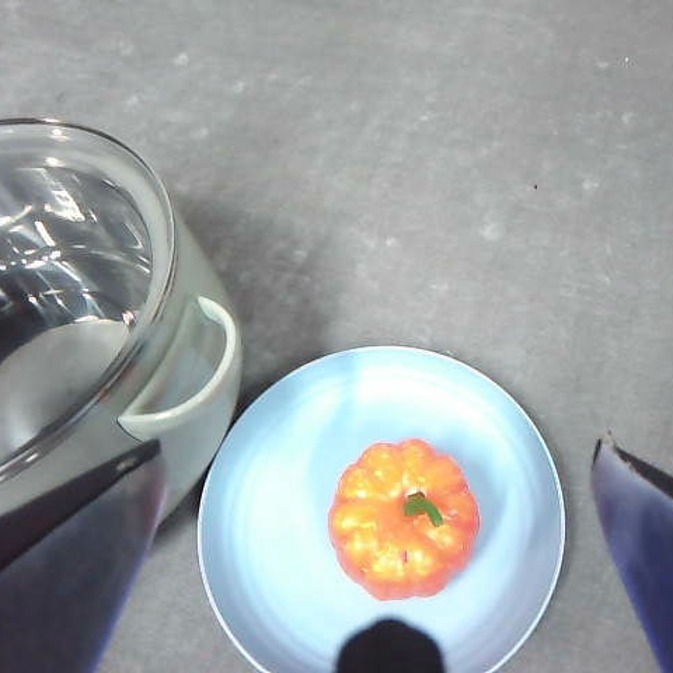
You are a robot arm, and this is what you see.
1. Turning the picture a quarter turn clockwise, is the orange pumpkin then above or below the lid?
Below.
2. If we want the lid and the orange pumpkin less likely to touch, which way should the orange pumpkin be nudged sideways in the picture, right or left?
Right.
